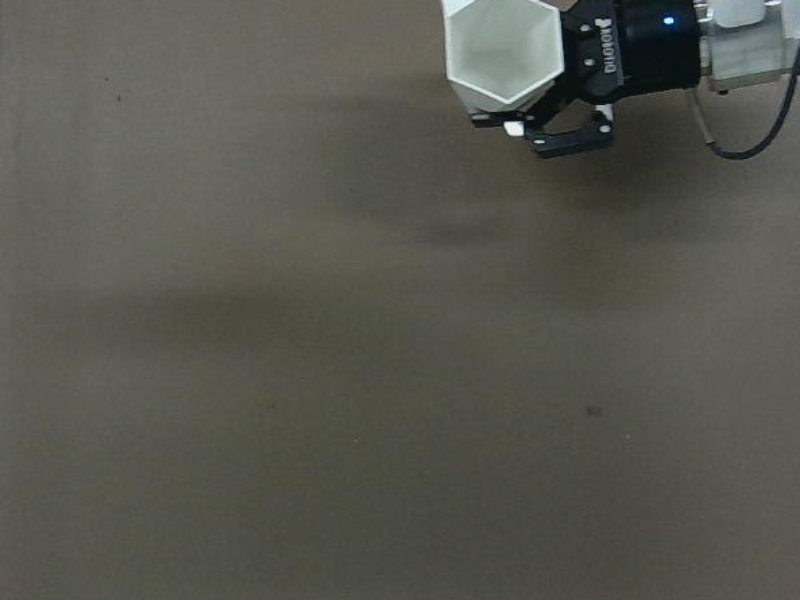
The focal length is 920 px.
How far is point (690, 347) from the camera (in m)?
0.843
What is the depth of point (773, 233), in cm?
84.9
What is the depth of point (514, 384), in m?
0.841
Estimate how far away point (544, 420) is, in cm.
83.8
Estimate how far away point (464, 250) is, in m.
0.850
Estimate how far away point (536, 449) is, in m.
0.836
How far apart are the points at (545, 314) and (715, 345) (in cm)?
15.9
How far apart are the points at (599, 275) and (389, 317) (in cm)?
19.8
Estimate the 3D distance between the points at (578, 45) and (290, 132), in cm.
30.6
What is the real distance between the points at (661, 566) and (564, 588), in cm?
8.9
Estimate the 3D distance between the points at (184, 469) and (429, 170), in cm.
35.3
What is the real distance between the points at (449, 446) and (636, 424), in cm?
17.1
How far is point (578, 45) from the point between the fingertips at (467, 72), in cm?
8.5
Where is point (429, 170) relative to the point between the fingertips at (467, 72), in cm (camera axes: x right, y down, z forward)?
-2.8, 6.9, 15.4
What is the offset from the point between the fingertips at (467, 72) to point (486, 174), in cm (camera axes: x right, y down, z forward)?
2.4, 7.2, 15.7
